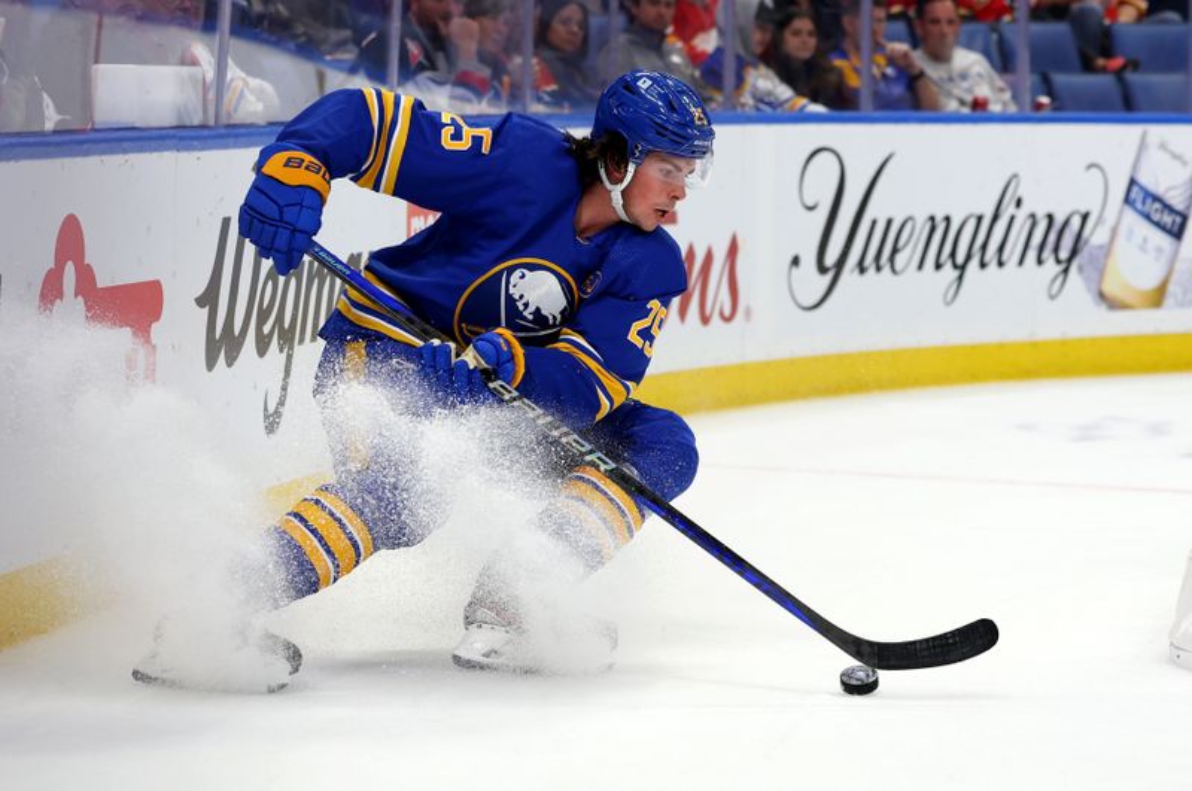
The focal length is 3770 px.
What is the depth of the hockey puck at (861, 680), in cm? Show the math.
Opposite edges: (839, 680), (879, 680)
Real size ≈ 5.9 cm
Size in pixels = 879 - 839 = 40 px
Distance from the camera = focal length × real size / size in pixels = 3770 × 5.9 / 40 = 556.1 cm
